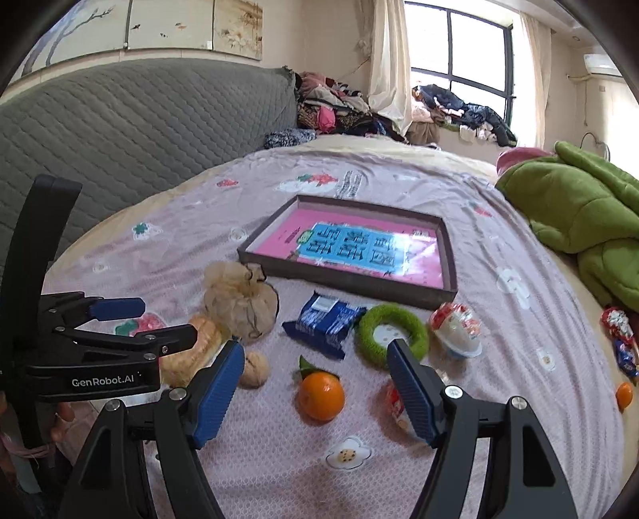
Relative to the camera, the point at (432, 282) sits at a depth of 12.5 in.
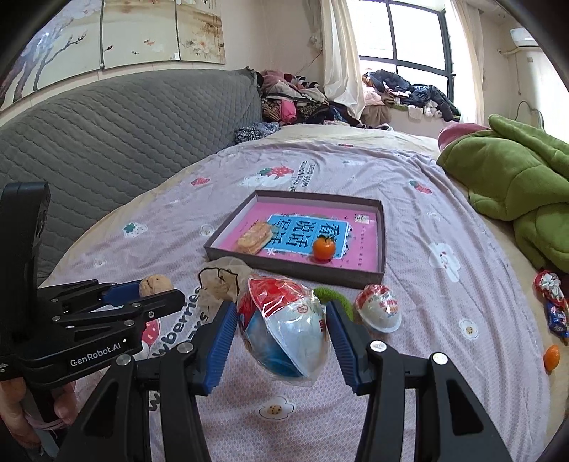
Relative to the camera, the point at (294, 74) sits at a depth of 79.4 in.
